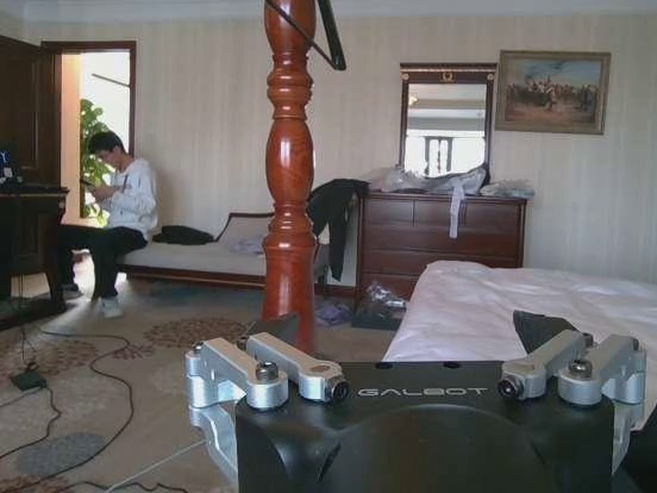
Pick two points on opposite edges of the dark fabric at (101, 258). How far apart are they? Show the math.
Physical span ≈ 46.7 cm
Opposite edges: (99, 296), (103, 229)
Apparent span = √((103 − 99)² + (296 − 229)²) = 67 px
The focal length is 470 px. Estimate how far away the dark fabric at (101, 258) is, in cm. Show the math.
Depth = focal length × physical span / apparent span = 470 × 46.7 / 67 = 327.6 cm
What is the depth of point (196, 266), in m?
3.40
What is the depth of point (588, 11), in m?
3.54
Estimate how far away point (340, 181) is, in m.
3.14
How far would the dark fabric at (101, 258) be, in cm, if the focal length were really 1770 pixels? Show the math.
Depth = focal length × physical span / apparent span = 1770 × 46.7 / 67 = 1233.7 cm
